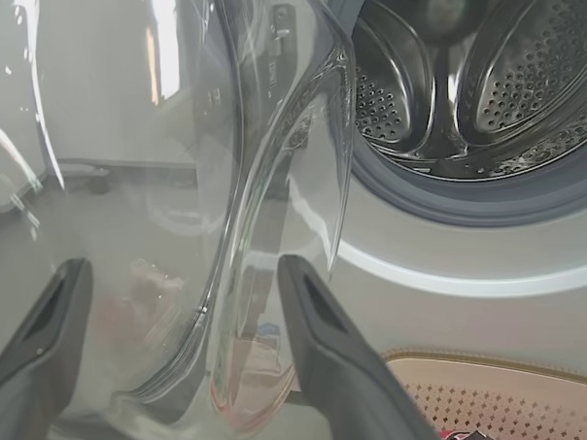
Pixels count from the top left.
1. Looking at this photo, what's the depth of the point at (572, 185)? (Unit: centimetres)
~49.9 centimetres
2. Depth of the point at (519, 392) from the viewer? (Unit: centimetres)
~58.5 centimetres
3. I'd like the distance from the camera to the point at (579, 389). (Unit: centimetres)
~56.4 centimetres
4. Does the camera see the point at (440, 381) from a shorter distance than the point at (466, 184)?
No
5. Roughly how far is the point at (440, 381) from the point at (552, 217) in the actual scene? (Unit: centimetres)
~21.9 centimetres
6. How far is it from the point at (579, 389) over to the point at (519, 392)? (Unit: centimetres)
~5.5 centimetres
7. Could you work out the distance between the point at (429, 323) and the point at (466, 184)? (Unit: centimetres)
~16.5 centimetres
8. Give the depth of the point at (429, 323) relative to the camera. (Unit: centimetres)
~57.6 centimetres
